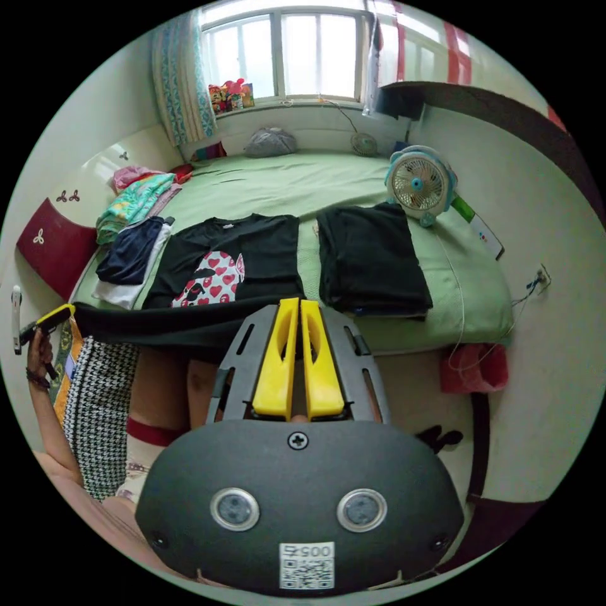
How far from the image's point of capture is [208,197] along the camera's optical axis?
2.276ft

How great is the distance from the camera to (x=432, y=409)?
2.069 ft

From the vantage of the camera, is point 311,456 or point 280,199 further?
point 280,199

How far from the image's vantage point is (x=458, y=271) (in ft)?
1.415

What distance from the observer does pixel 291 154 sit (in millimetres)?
1015

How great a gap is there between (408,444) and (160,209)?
1.223 meters

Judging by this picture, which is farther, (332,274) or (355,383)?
(332,274)

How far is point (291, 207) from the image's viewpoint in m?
0.588

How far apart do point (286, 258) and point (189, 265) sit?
0.306 metres

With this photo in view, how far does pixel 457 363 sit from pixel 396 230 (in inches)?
24.89

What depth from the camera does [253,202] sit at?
0.618m

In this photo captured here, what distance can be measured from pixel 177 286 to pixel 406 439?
0.569m

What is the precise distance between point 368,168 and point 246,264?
982mm

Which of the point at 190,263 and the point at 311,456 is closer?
the point at 311,456

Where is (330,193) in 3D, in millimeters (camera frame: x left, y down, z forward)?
(-101, -468, 637)

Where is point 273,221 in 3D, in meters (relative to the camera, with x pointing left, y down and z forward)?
(0.107, -0.281, 0.532)

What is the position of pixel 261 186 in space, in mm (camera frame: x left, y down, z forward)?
(209, -571, 709)

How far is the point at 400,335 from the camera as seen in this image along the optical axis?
383mm

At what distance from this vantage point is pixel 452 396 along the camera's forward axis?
0.641 metres

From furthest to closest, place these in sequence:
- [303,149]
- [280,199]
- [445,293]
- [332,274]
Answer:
1. [303,149]
2. [280,199]
3. [445,293]
4. [332,274]

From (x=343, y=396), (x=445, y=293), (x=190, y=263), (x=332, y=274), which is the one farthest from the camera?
(x=190, y=263)

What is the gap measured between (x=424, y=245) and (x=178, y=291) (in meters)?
0.764

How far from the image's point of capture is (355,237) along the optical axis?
391 mm
